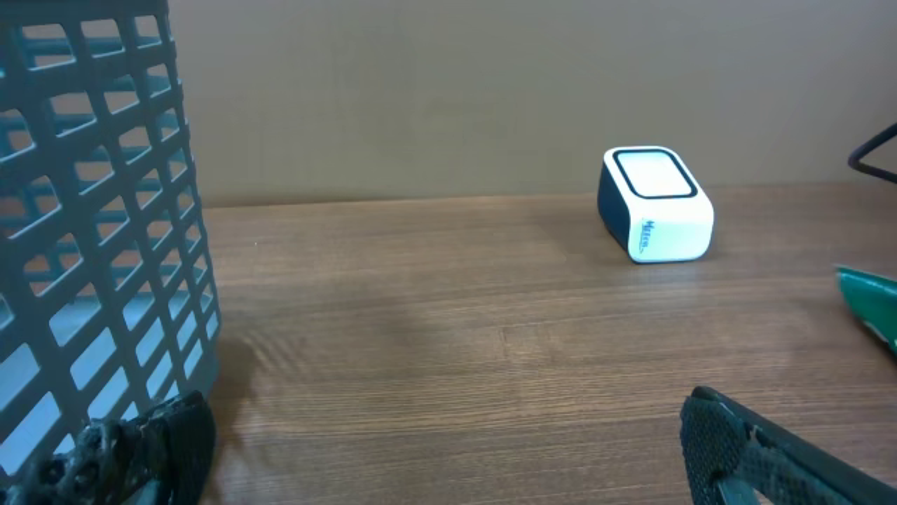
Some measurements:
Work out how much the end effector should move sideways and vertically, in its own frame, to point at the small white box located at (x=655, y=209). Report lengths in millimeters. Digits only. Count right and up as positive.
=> (+201, -87)
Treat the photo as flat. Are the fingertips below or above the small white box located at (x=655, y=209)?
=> below
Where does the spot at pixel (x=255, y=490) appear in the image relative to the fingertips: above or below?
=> below
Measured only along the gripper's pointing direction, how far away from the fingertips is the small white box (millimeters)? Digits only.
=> 353
